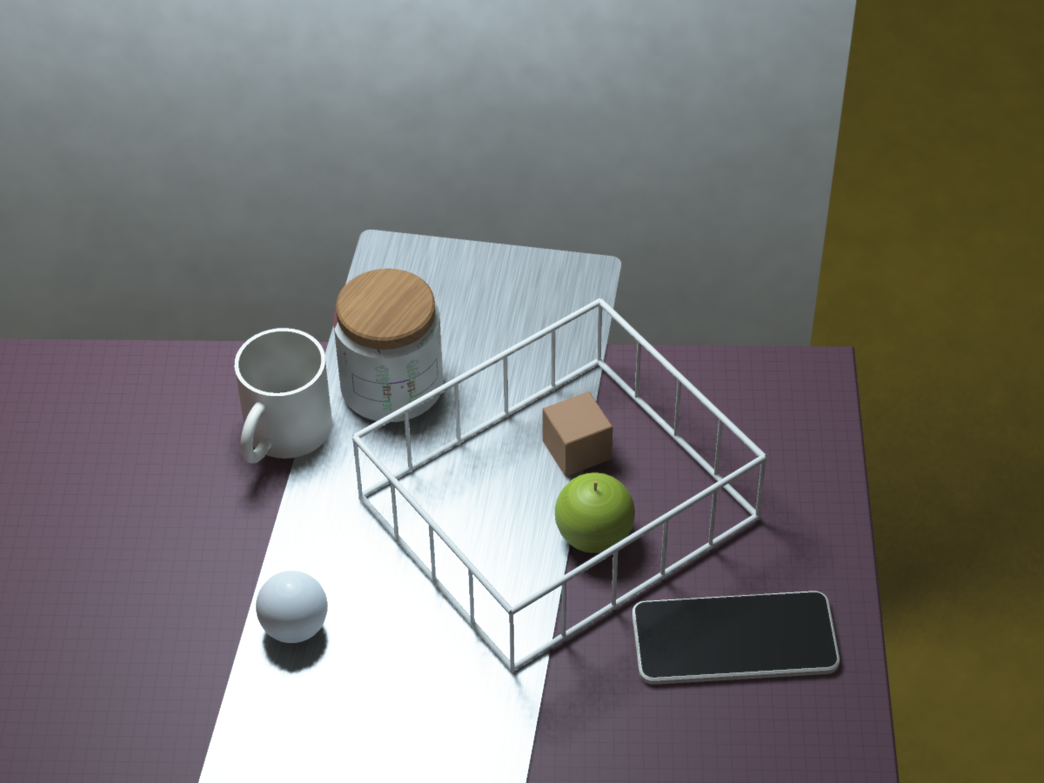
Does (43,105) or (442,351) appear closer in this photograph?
(442,351)

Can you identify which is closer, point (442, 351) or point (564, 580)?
point (564, 580)

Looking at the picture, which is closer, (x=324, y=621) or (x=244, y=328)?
(x=324, y=621)

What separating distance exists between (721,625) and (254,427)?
0.41 m

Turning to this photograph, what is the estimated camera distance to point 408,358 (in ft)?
6.03

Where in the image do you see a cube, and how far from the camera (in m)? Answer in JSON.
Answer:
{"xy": [577, 433], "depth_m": 1.834}

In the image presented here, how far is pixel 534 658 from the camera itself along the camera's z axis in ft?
5.70

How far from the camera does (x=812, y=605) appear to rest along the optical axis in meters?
1.76

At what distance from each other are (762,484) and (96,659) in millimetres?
547

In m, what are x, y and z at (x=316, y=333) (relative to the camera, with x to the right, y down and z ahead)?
(-0.222, -0.063, 2.404)

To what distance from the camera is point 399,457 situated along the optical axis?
187.5cm

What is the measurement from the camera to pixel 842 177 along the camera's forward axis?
344.8 centimetres

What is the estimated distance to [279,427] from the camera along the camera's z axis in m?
1.84

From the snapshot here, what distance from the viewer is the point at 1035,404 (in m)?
3.14

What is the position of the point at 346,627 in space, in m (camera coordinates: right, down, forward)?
(-0.139, 0.187, 1.762)

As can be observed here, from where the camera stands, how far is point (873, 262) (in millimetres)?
3327

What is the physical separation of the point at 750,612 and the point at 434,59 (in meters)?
0.66

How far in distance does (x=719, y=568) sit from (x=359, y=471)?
303mm

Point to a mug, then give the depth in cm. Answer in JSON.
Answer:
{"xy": [286, 412], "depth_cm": 183.1}
